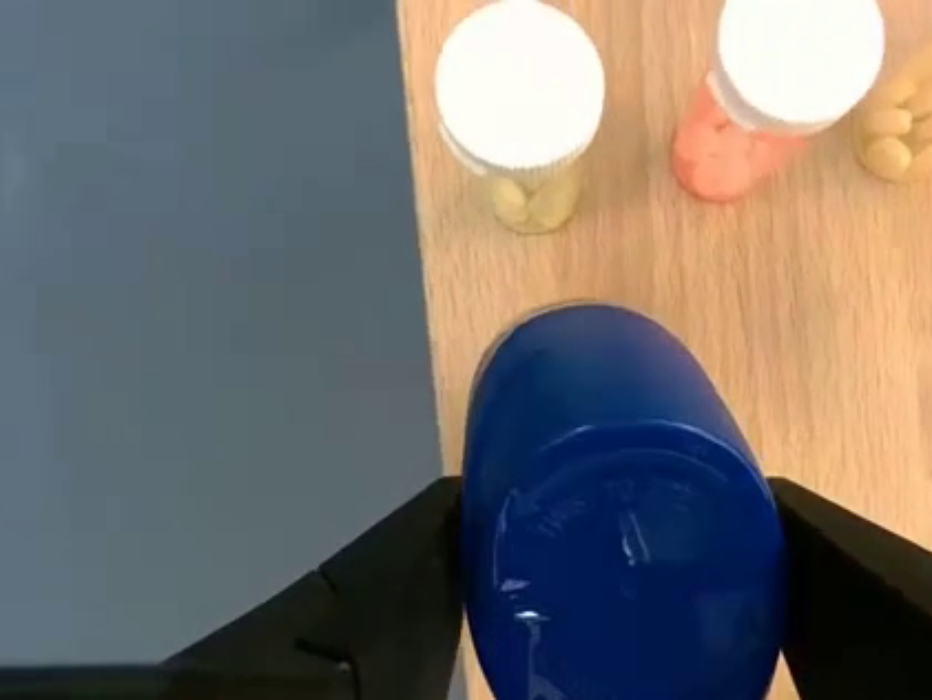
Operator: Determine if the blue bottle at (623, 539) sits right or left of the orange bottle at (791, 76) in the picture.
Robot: left
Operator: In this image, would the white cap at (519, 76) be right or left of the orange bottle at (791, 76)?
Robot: left
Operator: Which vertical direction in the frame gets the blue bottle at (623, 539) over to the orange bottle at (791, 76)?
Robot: up
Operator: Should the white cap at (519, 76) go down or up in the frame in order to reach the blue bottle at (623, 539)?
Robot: down
